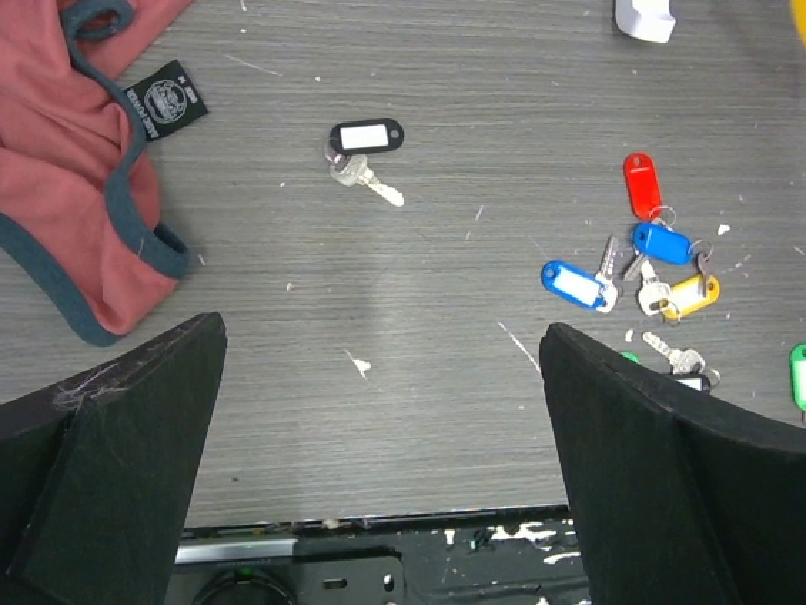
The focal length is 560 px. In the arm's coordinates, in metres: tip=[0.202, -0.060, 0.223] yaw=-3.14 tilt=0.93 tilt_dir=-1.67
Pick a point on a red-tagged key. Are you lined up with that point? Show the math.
Red-tagged key: at (641, 177)
Where the gripper would land if lowered vertically: (340, 305)
Offset right in the picture ≈ 0.208 m
Offset up in the picture ≈ 0.091 m
Picture right, in the arm's axes = (cos(yaw), sin(yaw)) = (cos(-3.14), sin(-3.14)) = (-1.000, -0.002)
Picture up, in the arm's axes = (-sin(yaw), cos(yaw)) = (0.002, -1.000)
Move = offset right × picture right + offset up × picture up = 0.208 × (-1.000, -0.002) + 0.091 × (0.002, -1.000) = (-0.208, -0.091) m
Goal = tip + move = (0.202, -0.060) + (-0.208, -0.091) = (-0.006, -0.151) m
Distance to move = √((-0.208)² + (-0.091)²) = 0.227 m
Lined up (within 0.02 m)? 0.227 ≥ 0.02, so no
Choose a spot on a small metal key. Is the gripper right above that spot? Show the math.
Small metal key: at (353, 170)
Where the gripper would land if lowered vertically: (340, 305)
Offset right in the picture ≈ 0.007 m
Offset up in the picture ≈ 0.088 m
Picture right, in the arm's axes = (cos(yaw), sin(yaw)) = (cos(-3.14), sin(-3.14)) = (-1.000, -0.002)
Picture up, in the arm's axes = (-sin(yaw), cos(yaw)) = (0.002, -1.000)
Move = offset right × picture right + offset up × picture up = 0.007 × (-1.000, -0.002) + 0.088 × (0.002, -1.000) = (-0.007, -0.088) m
Goal = tip + move = (0.202, -0.060) + (-0.007, -0.088) = (0.195, -0.148) m
Distance to move = √((-0.007)² + (-0.088)²) = 0.088 m
Lined up (within 0.02 m)? 0.088 ≥ 0.02, so no
